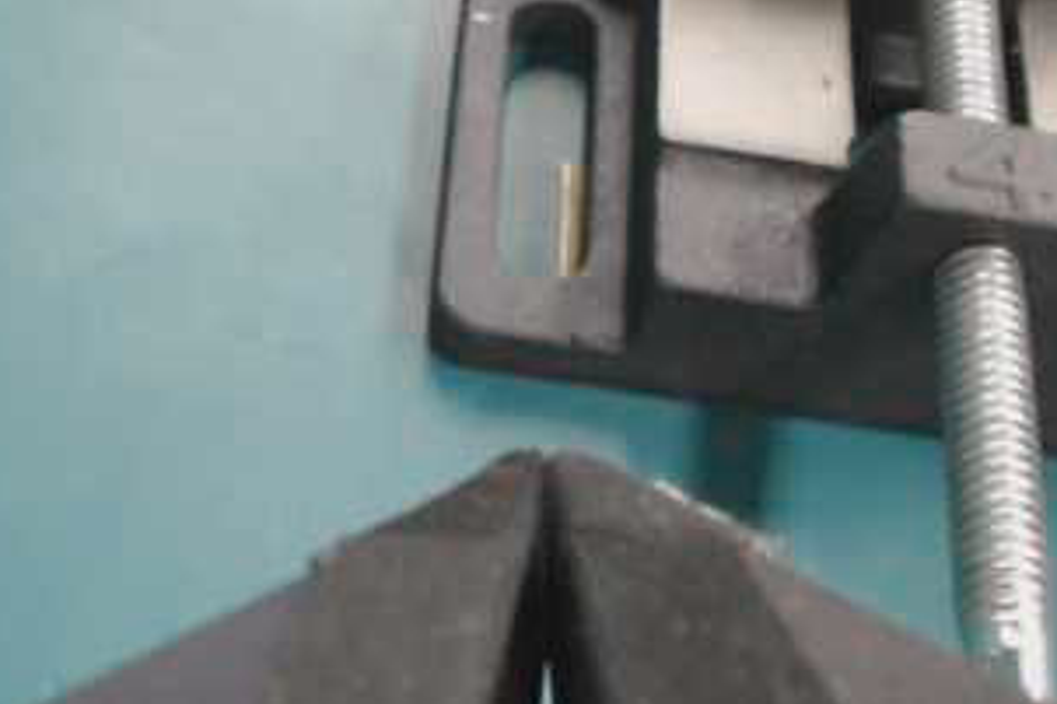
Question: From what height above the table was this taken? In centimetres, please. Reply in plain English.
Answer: It's 28.1 cm up.

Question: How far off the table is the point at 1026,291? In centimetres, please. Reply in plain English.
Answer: It's 4.0 cm up.

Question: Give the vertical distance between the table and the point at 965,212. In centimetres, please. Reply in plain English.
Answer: It's 5.3 cm up.

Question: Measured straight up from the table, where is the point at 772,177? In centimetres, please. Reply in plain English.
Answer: It's 2.8 cm up.

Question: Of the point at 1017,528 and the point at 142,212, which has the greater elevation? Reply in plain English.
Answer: It's the point at 1017,528.

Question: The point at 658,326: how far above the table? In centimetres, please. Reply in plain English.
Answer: Its height is 1.7 cm.

